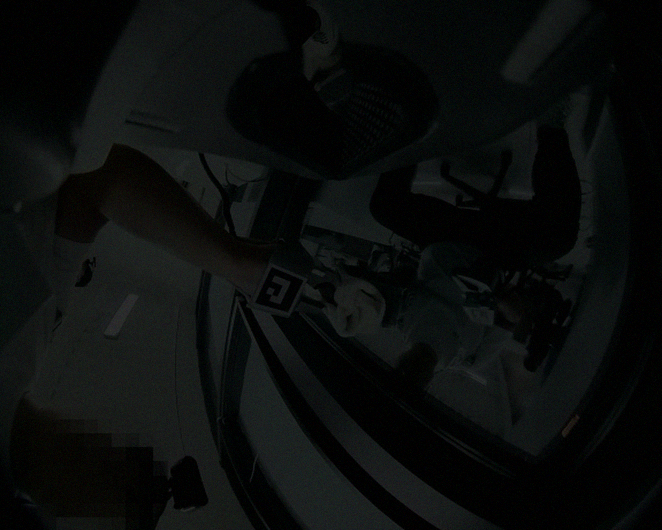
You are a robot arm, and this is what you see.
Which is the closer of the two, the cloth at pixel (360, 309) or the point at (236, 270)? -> The closer one is the point at (236, 270).
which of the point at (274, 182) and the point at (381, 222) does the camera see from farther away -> The more distant is the point at (381, 222).
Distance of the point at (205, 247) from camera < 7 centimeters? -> No
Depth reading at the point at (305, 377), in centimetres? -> That's 27.3 centimeters.
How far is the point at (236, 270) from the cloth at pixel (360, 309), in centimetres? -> Roughly 17.3 centimeters in a straight line.
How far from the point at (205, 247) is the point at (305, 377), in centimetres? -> About 25.7 centimeters apart.
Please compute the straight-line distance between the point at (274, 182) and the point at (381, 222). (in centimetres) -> Approximately 46.1 centimeters.
